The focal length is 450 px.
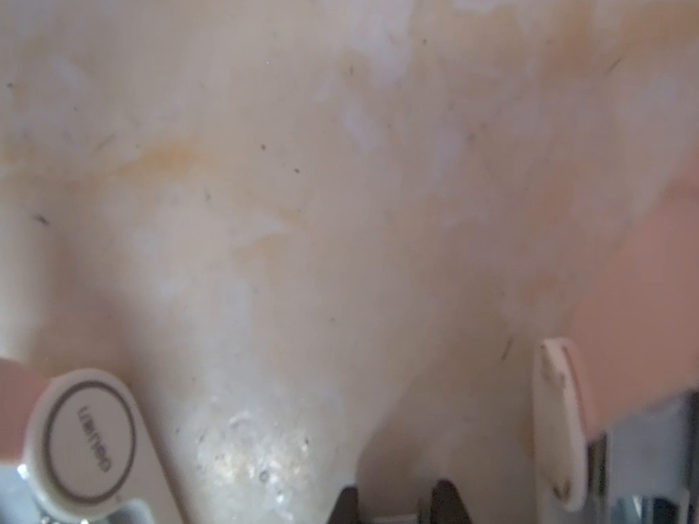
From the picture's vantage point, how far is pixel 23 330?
0.107 metres

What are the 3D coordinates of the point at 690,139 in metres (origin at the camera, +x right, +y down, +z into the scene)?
(0.062, -0.021, 0.076)

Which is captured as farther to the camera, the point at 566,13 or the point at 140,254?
the point at 140,254

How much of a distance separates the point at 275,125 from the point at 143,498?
3.01 inches

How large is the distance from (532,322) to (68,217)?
0.097 metres

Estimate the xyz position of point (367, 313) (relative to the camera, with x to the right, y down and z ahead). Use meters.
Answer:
(0.004, 0.010, 0.092)

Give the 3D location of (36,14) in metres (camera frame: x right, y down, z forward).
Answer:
(-0.060, -0.045, 0.094)

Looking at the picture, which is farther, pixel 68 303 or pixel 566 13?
pixel 68 303

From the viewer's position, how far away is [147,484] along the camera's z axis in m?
0.100

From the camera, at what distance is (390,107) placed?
85mm

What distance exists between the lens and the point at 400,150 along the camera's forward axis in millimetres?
86

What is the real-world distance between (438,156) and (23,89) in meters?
0.084

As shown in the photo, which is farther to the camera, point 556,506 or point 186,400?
point 186,400

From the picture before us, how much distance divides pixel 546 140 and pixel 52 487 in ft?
0.339

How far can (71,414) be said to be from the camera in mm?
88

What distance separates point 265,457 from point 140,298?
0.137 ft

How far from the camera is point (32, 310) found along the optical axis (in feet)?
0.347

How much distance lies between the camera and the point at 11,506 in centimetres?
9.0

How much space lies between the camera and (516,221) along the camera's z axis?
0.275 feet

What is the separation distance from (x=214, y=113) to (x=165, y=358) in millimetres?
50

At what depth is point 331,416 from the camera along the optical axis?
0.097 meters
